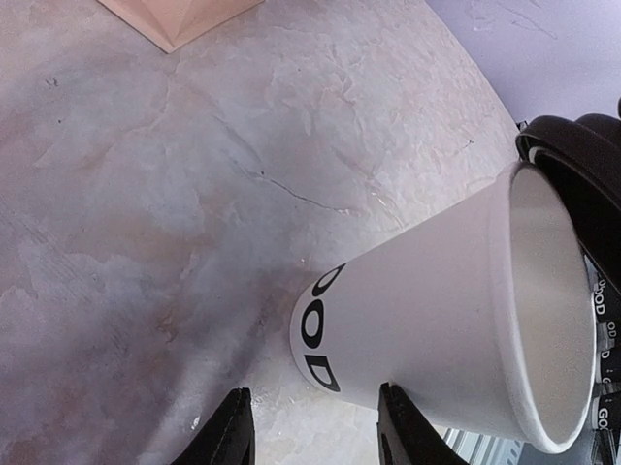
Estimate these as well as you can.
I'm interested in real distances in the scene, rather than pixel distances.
Q1. How far is it from the spot at pixel (333, 401) over to the spot at pixel (373, 344)? Roughly is fine.
A1. 0.08 meters

Q2. please estimate depth for the spot at pixel (543, 143)
Roughly is fine.
A2. 0.08 meters

Q3. Kindly provide the distance between the spot at pixel (78, 283) and the spot at pixel (543, 143). Roughly is fine.
A3. 0.16 meters

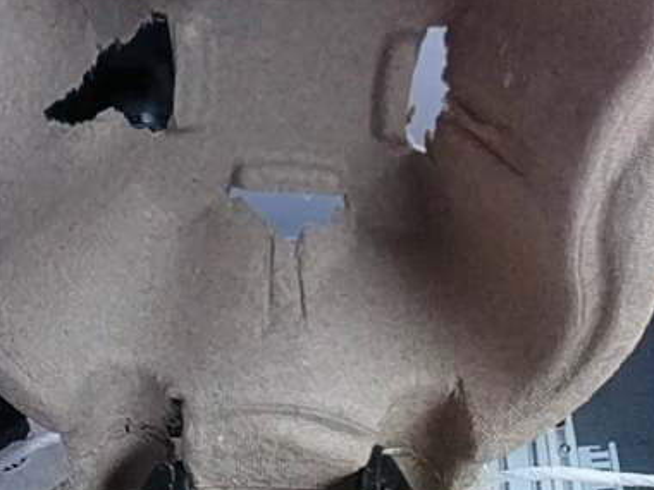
Q4. How far is it from the spot at pixel (641, 361) over to the spot at pixel (570, 365)? Roughly is fine.
A4. 0.61 meters

Q5. please estimate depth for the spot at pixel (570, 365)
Roughly is fine.
A5. 0.08 meters

Q6. Kindly provide the distance between the spot at pixel (474, 214) and the spot at pixel (553, 336). Roughly is fine.
A6. 0.02 meters

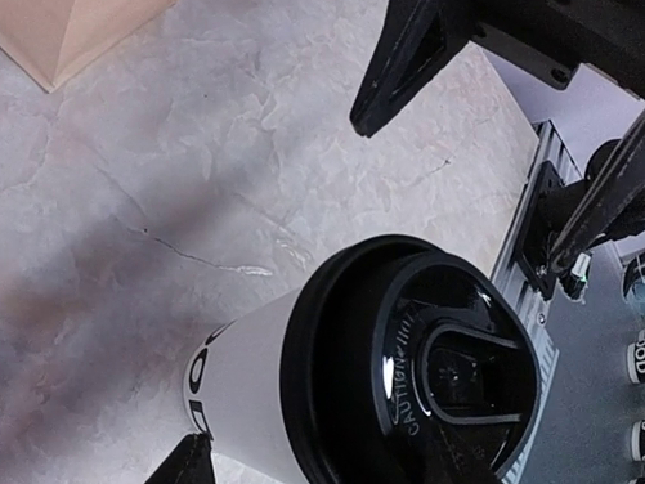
Q7. How far is it from the spot at pixel (404, 116) over to the spot at pixel (317, 17)? Roughly is fine.
A7. 0.11 meters

Q8. please estimate depth for the spot at pixel (317, 17)
Roughly is fine.
A8. 0.33 meters

Q9. Kindly provide the distance between the spot at pixel (94, 349) and the spot at pixel (479, 393). Roughly is fine.
A9. 0.15 meters

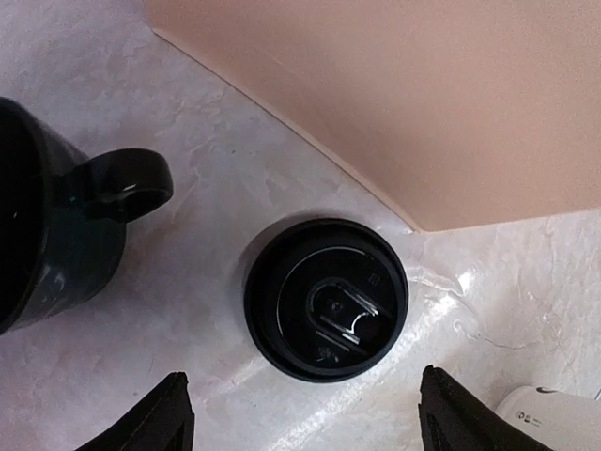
Q10. How far is it from the spot at pixel (186, 37) over to the spot at pixel (324, 316)? Roughly is fine.
A10. 0.16 meters

Q11. please estimate depth for the spot at pixel (324, 316)
Roughly is fine.
A11. 0.16 meters

Q12. Kindly provide the distance between the spot at pixel (484, 95) and the spot at pixel (164, 264). Roughly is fine.
A12. 0.16 meters

